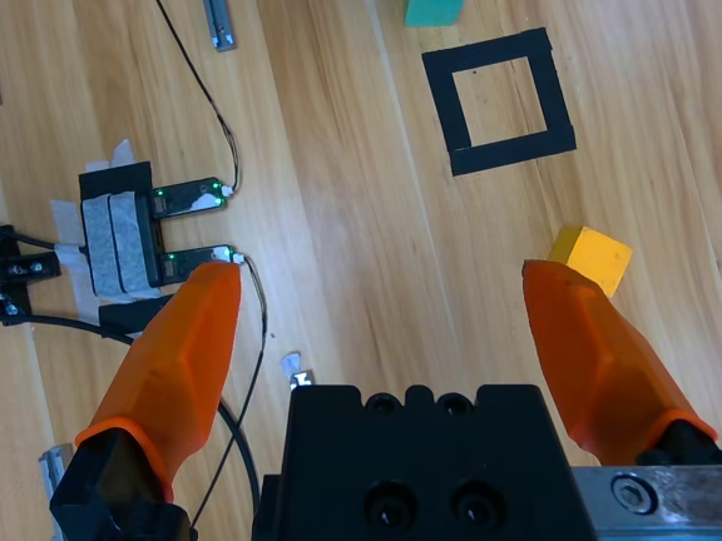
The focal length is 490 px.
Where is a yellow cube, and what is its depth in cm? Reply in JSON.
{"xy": [596, 256], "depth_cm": 34.5}
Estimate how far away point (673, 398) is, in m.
0.092
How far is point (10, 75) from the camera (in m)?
0.381
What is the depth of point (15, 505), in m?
0.366
